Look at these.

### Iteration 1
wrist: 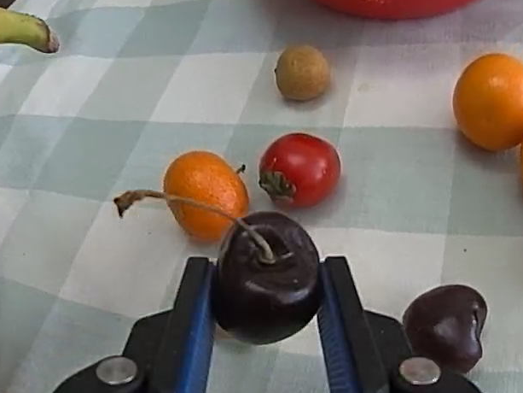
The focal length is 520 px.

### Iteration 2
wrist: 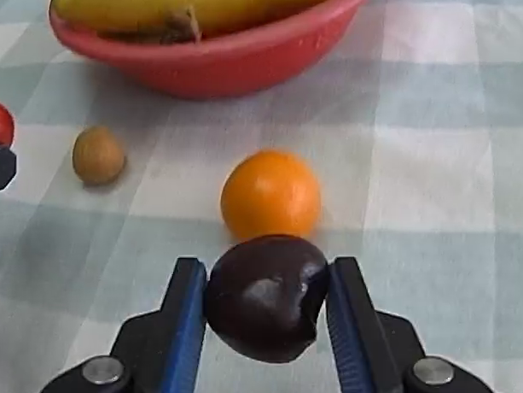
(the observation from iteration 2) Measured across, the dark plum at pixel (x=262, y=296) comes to 25 mm.
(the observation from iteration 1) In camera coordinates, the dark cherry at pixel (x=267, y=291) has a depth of 107 mm.
